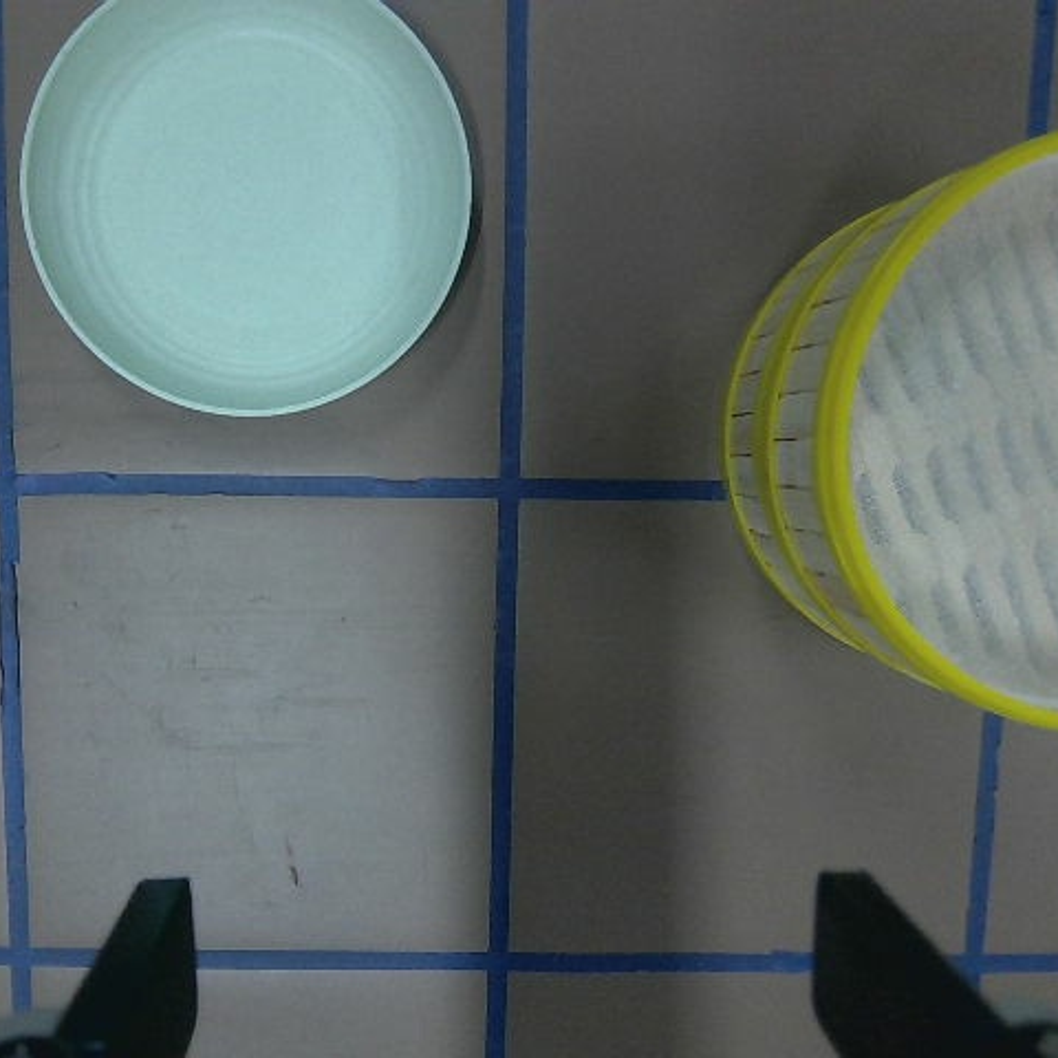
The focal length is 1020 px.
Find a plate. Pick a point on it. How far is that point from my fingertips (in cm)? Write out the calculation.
Where the fingertips would meet: at (496, 898), depth ~ 16.0 cm
Plate: at (247, 166), depth ~ 47.4 cm
Ahead = object depth - fingertip depth = 47.4 - 16.0 = 31.4 cm
Right of the fingertips ~ -9.3 cm
Down from the fingertips ~ -22.6 cm
Straight-line distance = sqrt(ahead**2 + right**2 + down**2) = sqrt(31.4**2 + (-9.3)**2 + (-22.6)**2) = 39.8 cm
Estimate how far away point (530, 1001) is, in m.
0.518
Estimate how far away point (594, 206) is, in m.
0.478
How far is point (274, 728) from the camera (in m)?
0.504
